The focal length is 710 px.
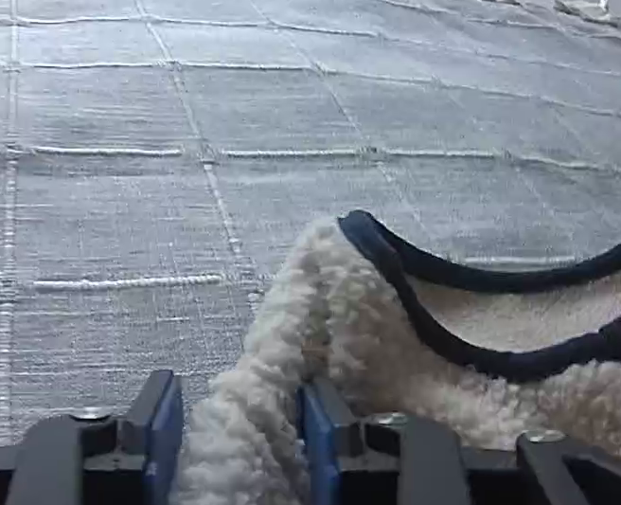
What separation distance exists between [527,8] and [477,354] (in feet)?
1.602

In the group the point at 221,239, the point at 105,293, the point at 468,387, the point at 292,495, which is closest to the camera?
the point at 292,495

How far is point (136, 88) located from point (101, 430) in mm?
223

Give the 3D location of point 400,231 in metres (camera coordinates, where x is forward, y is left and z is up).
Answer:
(0.254, -0.033, 0.007)

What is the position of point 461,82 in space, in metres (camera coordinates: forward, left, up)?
(0.385, -0.087, 0.095)

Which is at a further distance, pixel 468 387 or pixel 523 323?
pixel 523 323

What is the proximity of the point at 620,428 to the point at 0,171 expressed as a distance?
20.9 cm

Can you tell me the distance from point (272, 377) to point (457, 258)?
13.0 centimetres

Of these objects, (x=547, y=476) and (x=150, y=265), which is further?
(x=150, y=265)

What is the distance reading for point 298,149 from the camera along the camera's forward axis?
0.283 m

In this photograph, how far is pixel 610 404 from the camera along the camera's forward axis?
0.157 m

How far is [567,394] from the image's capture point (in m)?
0.158

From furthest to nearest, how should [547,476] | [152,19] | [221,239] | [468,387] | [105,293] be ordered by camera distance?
[152,19] → [221,239] → [105,293] → [468,387] → [547,476]

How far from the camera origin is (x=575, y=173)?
13.09 inches

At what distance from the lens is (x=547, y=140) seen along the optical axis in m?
0.355

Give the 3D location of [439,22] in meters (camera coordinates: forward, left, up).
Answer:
(0.469, -0.093, 0.160)

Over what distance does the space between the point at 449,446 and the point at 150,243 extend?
143 mm

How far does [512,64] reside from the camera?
1.435 feet

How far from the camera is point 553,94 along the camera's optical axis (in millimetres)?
415

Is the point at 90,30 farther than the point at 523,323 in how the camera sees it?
Yes

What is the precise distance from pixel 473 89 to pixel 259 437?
302mm

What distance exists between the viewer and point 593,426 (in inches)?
6.13

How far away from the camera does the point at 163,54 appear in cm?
32.7
